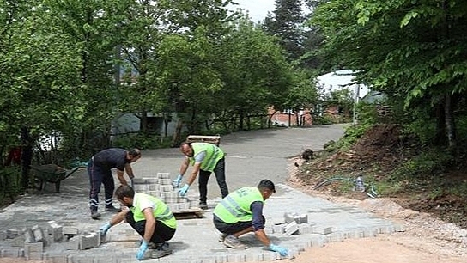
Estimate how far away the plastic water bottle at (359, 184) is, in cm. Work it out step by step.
Edges: (360, 175), (359, 191)
Actual span: about 32.7 cm
Span in pixels = sqrt((360 - 359)^2 + (191 - 175)^2) = 16 px
Focal length: about 510 px
Depth = focal length * actual span / span in pixels = 510 * 32.7 / 16 = 1042.3 cm
